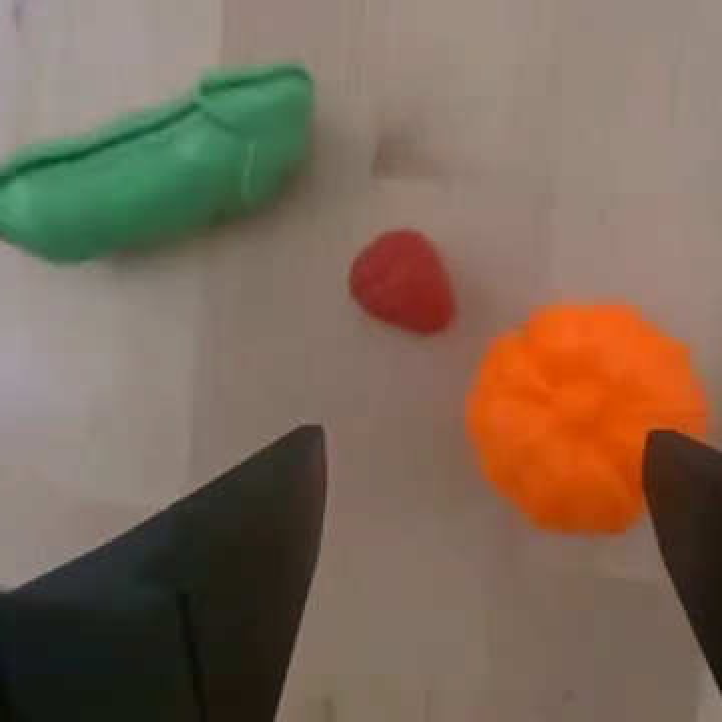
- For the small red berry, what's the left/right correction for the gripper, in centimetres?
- 1.8 centimeters to the left
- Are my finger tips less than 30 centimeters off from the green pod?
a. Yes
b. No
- a
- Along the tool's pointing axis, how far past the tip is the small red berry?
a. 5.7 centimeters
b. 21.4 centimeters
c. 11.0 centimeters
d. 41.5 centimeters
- a
